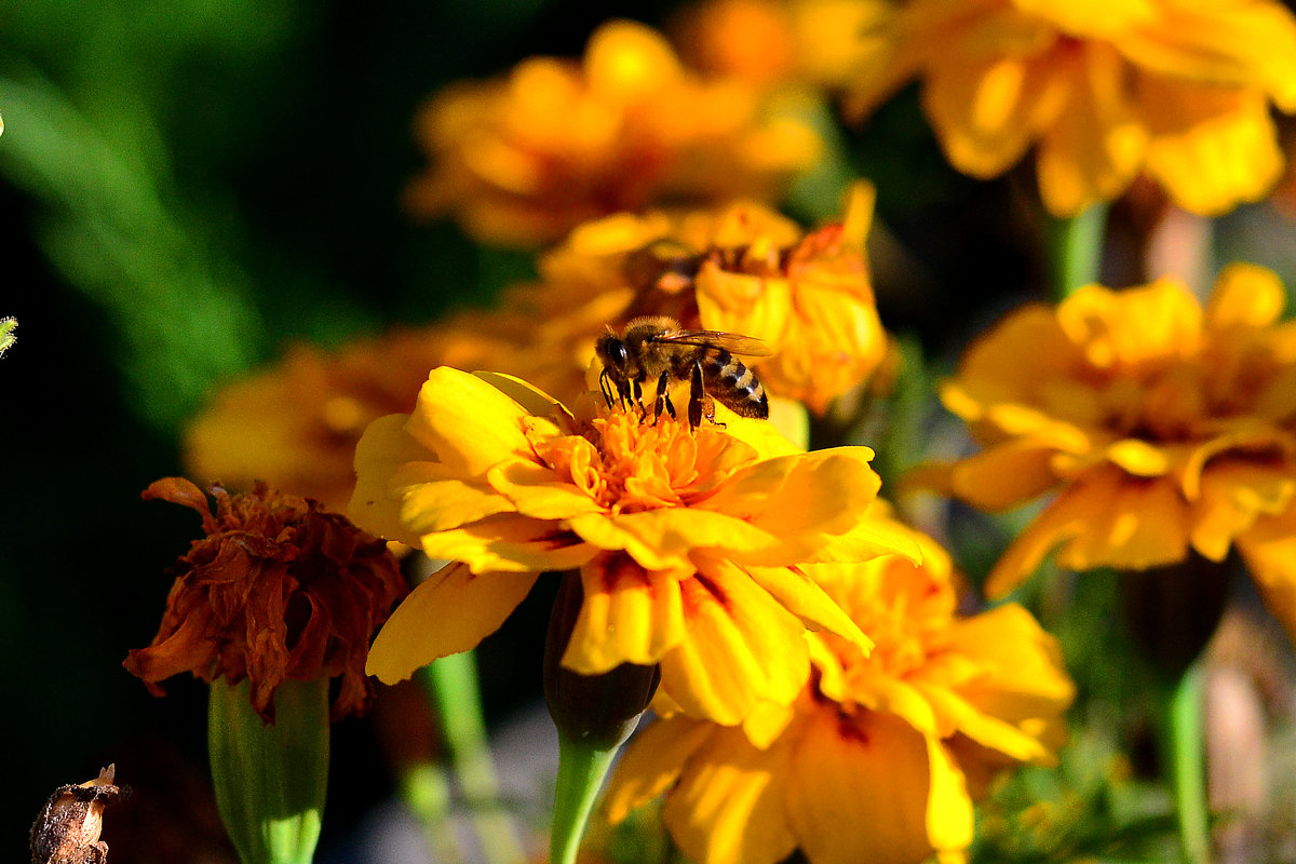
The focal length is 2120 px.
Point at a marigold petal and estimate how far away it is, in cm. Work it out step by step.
Position in the image: (1101, 527)
Edges: (994, 566), (1186, 504)
Apparent size = √((1186 − 994)² + (566 − 504)²) = 202 px
Physical size ≈ 1.8 cm
Depth = focal length × physical size / apparent size = 2120 × 1.8 / 202 = 18.9 cm
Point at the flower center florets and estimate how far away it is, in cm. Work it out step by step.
Position in the image: (642, 460)
Edges: (540, 457), (732, 460)
Apparent size = √((732 − 540)² + (460 − 457)²) = 192 px
Physical size ≈ 1.5 cm
Depth = focal length × physical size / apparent size = 2120 × 1.5 / 192 = 16.6 cm
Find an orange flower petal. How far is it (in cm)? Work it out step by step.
Position in the image: (445, 619)
Edges: (364, 667), (537, 572)
Apparent size = √((537 − 364)² + (667 − 572)²) = 197 px
Physical size ≈ 1.4 cm
Depth = focal length × physical size / apparent size = 2120 × 1.4 / 197 = 15.1 cm
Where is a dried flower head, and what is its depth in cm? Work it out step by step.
Position in the image: (271, 596)
Edges: (170, 593), (397, 598)
Apparent size = √((397 − 170)² + (598 − 593)²) = 227 px
Physical size ≈ 1.8 cm
Depth = focal length × physical size / apparent size = 2120 × 1.8 / 227 = 16.8 cm
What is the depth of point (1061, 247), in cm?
23.8
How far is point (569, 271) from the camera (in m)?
0.21
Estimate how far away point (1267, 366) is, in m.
0.20
